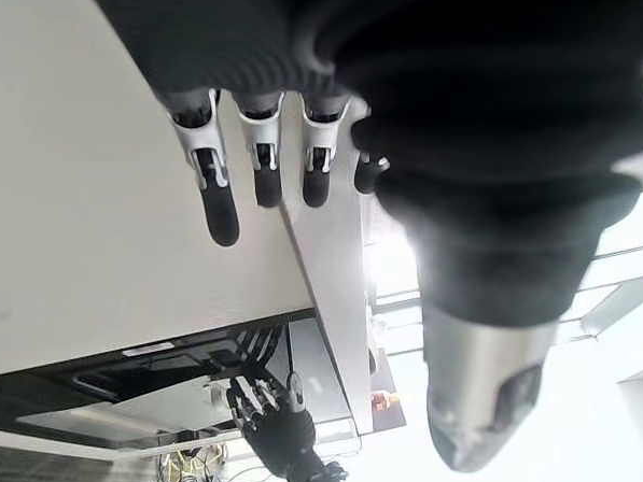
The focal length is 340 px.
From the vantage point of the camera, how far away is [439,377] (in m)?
0.07

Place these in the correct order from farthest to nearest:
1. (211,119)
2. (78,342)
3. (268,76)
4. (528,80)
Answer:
1. (78,342)
2. (211,119)
3. (268,76)
4. (528,80)

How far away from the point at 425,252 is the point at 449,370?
0.03 meters

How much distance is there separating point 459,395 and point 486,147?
5.2cm

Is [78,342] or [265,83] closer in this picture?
[265,83]

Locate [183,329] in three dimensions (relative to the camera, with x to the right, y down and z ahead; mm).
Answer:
(-150, 97, 361)

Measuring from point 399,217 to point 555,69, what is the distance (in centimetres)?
3.1

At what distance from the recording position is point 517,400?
68mm

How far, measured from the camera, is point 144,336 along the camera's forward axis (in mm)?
359

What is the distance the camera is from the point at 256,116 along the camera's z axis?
13.5cm

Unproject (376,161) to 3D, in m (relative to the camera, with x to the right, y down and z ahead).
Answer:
(0.022, -0.033, 0.141)

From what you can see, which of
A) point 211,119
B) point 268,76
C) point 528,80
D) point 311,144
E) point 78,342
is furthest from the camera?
point 78,342

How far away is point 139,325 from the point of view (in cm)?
34.0

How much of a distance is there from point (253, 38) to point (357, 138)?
0.03 meters

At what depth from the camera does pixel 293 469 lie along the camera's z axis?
15.90 inches

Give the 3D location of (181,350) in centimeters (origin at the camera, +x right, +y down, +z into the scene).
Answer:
(-17.1, 13.3, 40.3)

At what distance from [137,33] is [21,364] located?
47.0 centimetres

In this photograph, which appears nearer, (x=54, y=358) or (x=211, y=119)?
(x=211, y=119)

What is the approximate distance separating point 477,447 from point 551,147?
0.07 meters

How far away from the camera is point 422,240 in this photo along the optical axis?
0.200ft

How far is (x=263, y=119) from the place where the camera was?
138mm

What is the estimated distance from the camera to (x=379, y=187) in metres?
0.07

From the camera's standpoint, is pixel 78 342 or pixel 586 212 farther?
pixel 78 342
